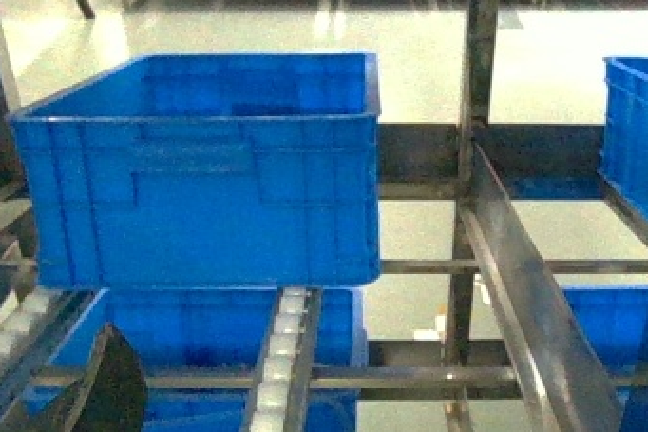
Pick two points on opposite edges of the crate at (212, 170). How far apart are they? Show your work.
True size ≈ 30.1 cm
Edge pixels: (28, 173), (375, 169)
Size in the image = √((375 - 28)² + (173 - 169)²) = 347 px
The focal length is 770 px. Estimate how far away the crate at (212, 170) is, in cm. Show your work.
Distance from the camera = focal length · true size / size in the image = 770 · 30.1 / 347 = 66.8 cm
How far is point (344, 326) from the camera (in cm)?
120.7
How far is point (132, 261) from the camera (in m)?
0.692
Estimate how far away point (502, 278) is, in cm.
80.0
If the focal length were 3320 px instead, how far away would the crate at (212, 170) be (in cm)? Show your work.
Distance from the camera = focal length · true size / size in the image = 3320 · 30.1 / 347 = 288.0 cm
